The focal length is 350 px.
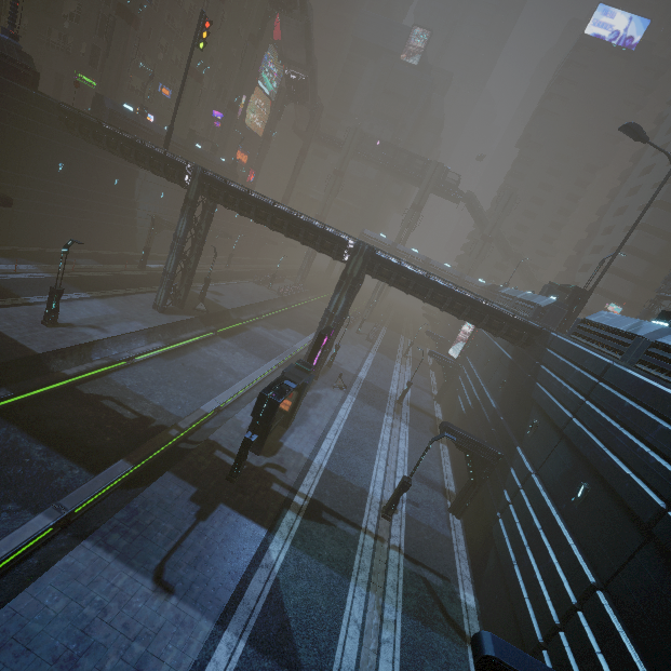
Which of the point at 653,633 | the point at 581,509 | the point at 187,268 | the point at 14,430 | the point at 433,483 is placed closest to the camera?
the point at 653,633

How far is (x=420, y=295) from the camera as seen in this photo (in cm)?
2374

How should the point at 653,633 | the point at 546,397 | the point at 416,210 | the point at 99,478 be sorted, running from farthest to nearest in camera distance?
the point at 416,210 > the point at 546,397 > the point at 99,478 > the point at 653,633

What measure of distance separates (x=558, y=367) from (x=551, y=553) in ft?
30.3

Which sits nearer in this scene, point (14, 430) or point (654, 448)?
point (654, 448)

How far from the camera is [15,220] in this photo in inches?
1094

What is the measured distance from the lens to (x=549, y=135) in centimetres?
7031

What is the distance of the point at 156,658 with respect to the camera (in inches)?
368

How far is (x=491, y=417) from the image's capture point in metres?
23.3

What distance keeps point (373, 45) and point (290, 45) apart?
34.9 meters

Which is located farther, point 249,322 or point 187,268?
point 249,322

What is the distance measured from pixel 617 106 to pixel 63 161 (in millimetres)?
91269

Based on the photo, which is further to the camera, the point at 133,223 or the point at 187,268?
the point at 133,223

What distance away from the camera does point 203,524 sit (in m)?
13.4

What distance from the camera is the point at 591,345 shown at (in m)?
17.3

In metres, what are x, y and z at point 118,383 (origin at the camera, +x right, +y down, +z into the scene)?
(-12.88, 2.82, 20.39)

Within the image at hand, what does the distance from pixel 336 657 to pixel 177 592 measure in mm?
5533

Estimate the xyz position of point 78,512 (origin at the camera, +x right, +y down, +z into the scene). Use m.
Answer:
(-9.50, 6.54, 12.71)

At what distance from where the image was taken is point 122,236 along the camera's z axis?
125 ft

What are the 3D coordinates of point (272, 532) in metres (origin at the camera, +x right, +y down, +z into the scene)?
(-2.63, 8.20, 14.44)

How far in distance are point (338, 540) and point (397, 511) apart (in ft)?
15.5

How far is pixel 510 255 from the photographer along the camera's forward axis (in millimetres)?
64715

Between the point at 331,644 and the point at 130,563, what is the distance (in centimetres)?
711
